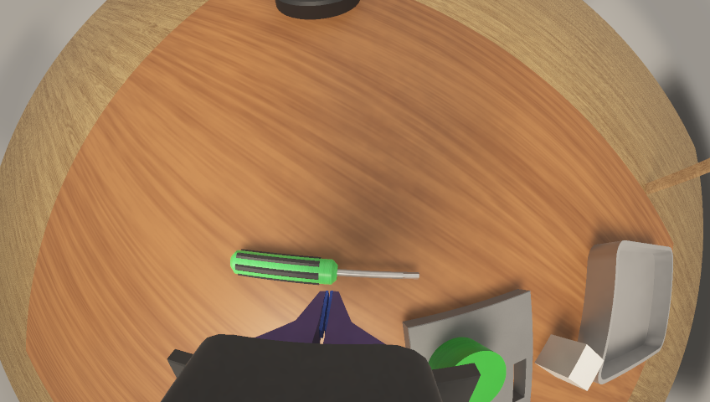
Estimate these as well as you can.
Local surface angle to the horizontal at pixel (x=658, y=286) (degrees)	89
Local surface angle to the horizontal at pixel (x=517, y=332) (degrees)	0
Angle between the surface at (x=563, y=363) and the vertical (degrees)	0
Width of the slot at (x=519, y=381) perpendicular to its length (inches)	0.4
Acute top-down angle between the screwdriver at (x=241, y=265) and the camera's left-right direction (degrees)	3
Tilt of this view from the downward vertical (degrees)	13
